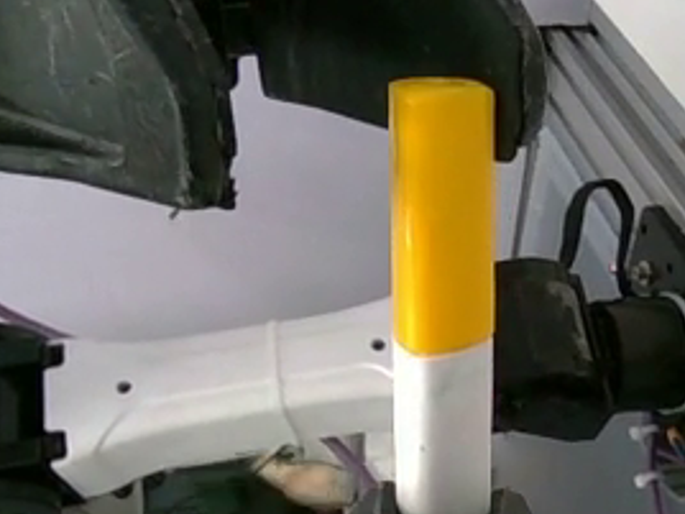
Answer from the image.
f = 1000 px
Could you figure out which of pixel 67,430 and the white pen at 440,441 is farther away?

pixel 67,430

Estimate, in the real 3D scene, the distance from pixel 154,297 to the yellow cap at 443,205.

75.3 centimetres

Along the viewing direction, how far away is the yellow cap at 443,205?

11.4 centimetres

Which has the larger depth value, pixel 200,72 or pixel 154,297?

pixel 154,297

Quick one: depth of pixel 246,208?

80.7 centimetres

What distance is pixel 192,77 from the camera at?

10.0 centimetres

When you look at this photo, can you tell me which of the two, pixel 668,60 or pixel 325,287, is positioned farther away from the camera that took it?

pixel 325,287

